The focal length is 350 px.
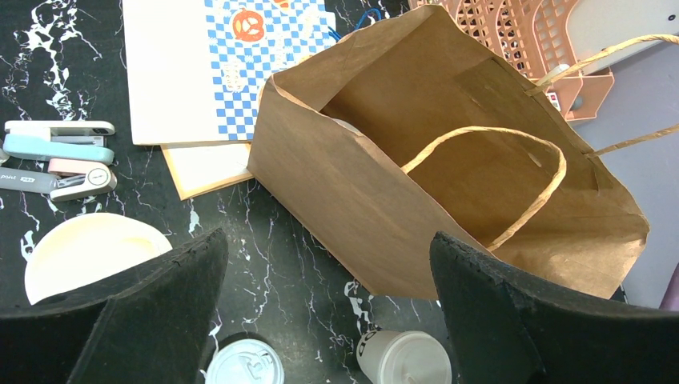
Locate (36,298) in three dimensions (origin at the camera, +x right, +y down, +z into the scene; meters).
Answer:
(-0.211, 0.073, 0.243)

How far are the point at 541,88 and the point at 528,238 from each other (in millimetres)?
165

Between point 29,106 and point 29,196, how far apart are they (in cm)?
11.2

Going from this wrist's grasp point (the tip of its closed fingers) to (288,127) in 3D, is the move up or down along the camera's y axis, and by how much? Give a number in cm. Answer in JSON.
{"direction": "up", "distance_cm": 6.2}

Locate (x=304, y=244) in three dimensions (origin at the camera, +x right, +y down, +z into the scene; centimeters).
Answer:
(-4.0, 6.9, 48.8)

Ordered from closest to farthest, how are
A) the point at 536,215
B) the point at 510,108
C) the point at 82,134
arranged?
the point at 510,108 < the point at 536,215 < the point at 82,134

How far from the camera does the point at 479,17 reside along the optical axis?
2.197 feet

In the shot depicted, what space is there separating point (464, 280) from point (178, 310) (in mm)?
88

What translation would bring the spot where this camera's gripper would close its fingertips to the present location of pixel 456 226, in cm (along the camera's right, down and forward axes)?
(7.4, 0.0, 5.2)

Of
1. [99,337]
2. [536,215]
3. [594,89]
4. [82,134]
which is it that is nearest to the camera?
[99,337]

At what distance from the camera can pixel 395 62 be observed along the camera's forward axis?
282 millimetres

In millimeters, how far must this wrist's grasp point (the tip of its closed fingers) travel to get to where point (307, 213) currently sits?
250

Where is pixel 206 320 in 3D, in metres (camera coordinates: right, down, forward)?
(-0.046, 0.045, 0.124)

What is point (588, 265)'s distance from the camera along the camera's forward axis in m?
0.278

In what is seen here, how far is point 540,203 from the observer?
0.193 metres

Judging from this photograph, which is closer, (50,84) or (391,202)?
(391,202)

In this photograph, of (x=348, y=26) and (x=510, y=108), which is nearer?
(x=510, y=108)

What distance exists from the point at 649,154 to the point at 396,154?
52.0 centimetres

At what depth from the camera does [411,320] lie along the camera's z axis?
514 millimetres

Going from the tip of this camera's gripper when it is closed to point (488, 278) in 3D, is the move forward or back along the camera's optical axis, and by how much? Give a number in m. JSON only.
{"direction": "back", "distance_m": 0.056}

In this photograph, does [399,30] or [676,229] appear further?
[676,229]

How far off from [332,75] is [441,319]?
1.429 feet

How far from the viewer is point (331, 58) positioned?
0.675ft

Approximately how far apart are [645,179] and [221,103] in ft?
2.431

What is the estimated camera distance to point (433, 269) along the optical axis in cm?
14.3

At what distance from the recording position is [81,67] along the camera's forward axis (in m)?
0.441

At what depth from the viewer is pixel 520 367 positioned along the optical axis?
0.255ft
